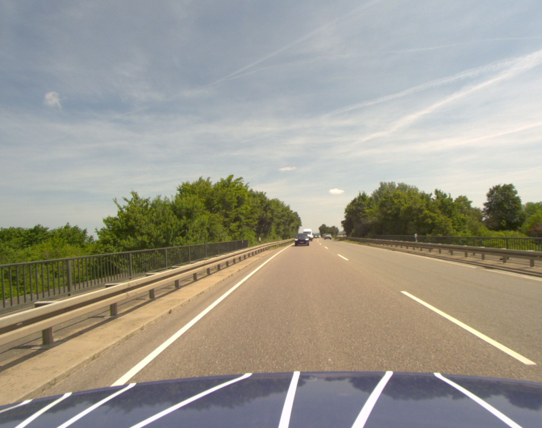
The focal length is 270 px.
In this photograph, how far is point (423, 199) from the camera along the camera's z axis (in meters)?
31.9

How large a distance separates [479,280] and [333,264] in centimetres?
651

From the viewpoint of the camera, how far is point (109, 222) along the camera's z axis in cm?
1975

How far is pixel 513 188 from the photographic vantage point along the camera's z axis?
185ft

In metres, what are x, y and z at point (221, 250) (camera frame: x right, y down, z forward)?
(-3.40, 2.62, 19.71)

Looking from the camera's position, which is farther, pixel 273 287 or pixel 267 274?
pixel 267 274

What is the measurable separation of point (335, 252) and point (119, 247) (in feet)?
48.5

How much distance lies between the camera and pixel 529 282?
7.47 metres

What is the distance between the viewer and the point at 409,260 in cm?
1412

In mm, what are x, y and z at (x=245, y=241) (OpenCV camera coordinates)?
(-2408, 2747, 27078)

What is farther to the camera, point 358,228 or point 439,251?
point 358,228

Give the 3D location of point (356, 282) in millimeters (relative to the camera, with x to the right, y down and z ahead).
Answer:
(2782, 2218, 8459)

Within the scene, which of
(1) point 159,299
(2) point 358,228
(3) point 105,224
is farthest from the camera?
(2) point 358,228

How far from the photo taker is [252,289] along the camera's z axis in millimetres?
8240

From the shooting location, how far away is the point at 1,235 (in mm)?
30595

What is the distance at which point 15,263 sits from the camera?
27024mm

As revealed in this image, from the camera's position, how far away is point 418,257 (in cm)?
1581

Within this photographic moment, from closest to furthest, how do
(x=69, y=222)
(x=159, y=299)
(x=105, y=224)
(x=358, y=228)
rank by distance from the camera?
1. (x=159, y=299)
2. (x=105, y=224)
3. (x=69, y=222)
4. (x=358, y=228)

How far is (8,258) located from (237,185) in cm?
2240

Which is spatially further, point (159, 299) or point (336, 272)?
point (336, 272)

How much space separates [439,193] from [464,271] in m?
24.4

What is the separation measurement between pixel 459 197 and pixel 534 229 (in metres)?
19.0

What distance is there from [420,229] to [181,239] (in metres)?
23.3
